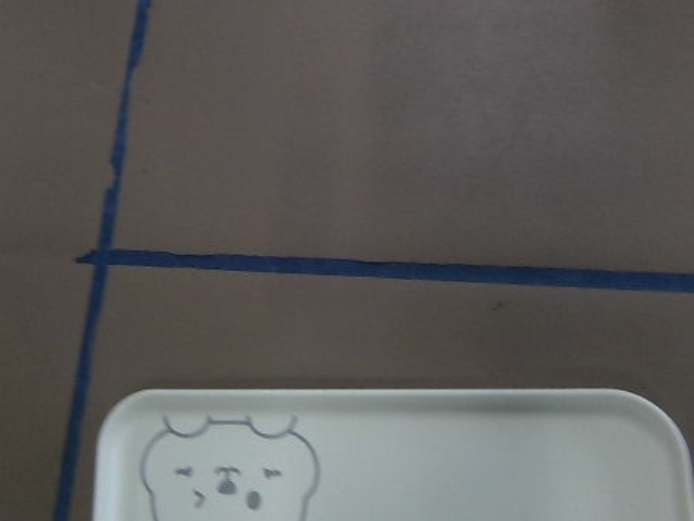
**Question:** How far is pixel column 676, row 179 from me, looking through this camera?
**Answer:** 37.6 centimeters from the camera.

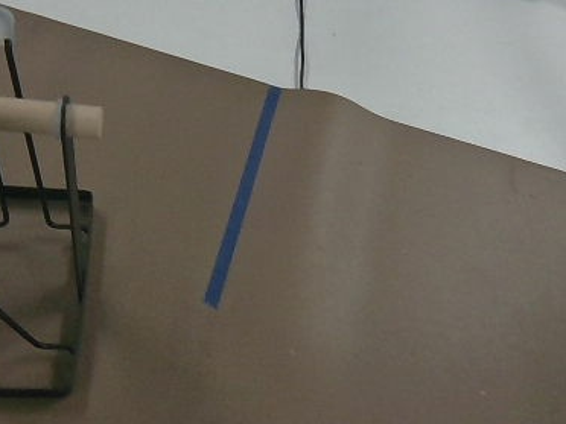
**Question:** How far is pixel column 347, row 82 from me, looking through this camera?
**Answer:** 71.6 centimeters from the camera.

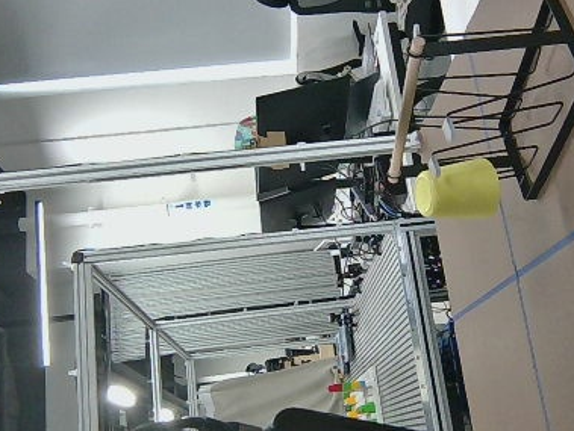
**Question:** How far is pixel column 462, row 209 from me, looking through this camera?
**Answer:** 83.4 centimeters from the camera.

